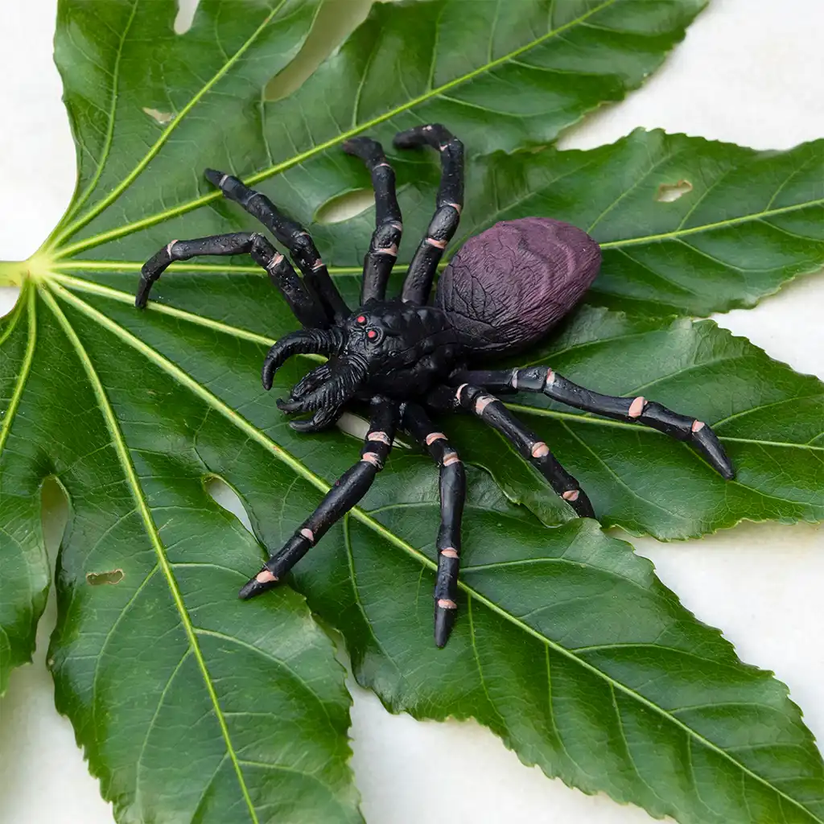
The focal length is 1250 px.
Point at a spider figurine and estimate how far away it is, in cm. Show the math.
Pixel: (427, 342)
Edge pixels: (209, 177), (728, 478)
Apparent size = sqrt((728 - 209)^2 + (478 - 177)^2) = 600 px
Real size: about 11.5 cm
Distance = focal length * real size / apparent size = 1250 * 11.5 / 600 = 24.0 cm
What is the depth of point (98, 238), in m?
0.253
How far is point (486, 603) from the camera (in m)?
0.223
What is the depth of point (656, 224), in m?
0.254
